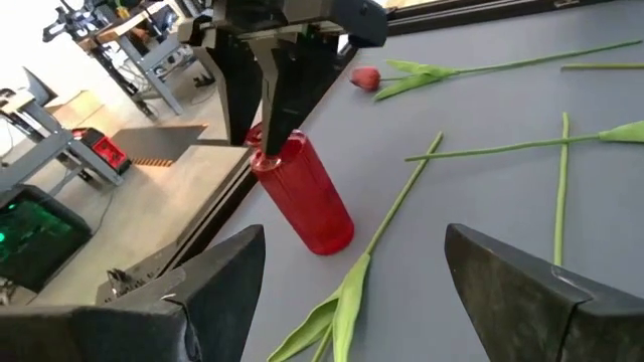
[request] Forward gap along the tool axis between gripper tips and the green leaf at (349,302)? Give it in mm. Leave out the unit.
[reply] 111
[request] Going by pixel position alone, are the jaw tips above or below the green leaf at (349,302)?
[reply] above
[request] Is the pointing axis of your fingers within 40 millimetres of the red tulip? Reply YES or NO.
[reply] NO
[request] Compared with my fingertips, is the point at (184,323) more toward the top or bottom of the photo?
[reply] bottom
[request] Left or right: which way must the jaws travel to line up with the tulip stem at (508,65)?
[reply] right
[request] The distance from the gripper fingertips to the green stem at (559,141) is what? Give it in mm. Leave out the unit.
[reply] 285
